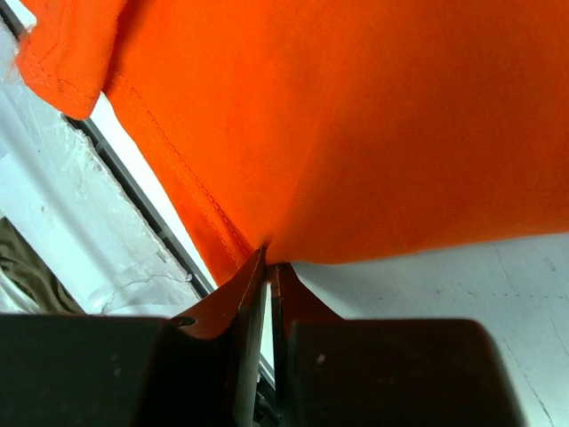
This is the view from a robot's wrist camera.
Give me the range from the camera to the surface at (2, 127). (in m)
0.393 m
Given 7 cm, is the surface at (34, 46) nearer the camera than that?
No
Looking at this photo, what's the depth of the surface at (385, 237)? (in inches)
4.0 in
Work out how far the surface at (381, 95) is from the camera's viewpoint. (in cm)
8.1 cm
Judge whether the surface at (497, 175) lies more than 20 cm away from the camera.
No
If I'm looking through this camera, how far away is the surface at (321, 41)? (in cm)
8.3 cm
